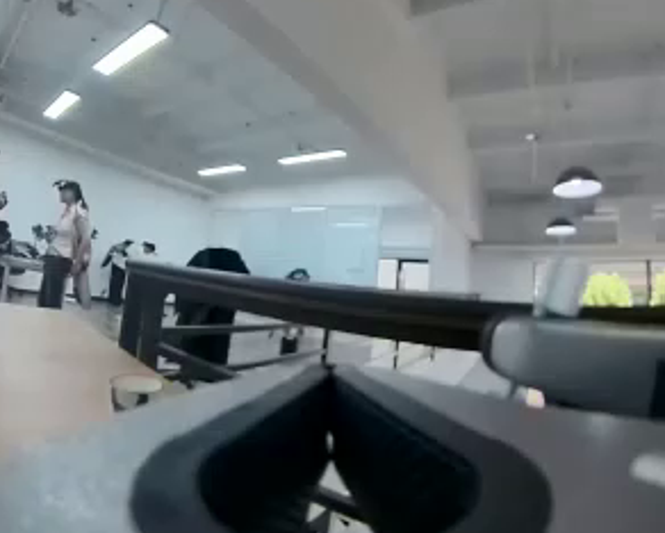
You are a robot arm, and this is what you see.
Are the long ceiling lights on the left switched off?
No, they are glowing brightly.
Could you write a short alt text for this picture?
A gripper's-eye view of a bright, white-walled room with a few people standing in the background.
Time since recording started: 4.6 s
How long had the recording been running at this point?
The recording had been running for 4.6 seconds.
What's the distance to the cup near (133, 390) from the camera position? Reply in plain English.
The range from the camera to the cup near (133, 390) is 0.36 metres.
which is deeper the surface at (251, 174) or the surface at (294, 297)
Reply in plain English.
Seen from the camera, of the surface at (251, 174) and the surface at (294, 297) the further one is the surface at (251, 174).
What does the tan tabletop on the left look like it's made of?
Wood or a wood-look laminate
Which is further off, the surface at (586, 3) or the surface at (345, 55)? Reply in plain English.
Between the surface at (586, 3) and the surface at (345, 55), the greater distance from the camera belongs to the surface at (586, 3).
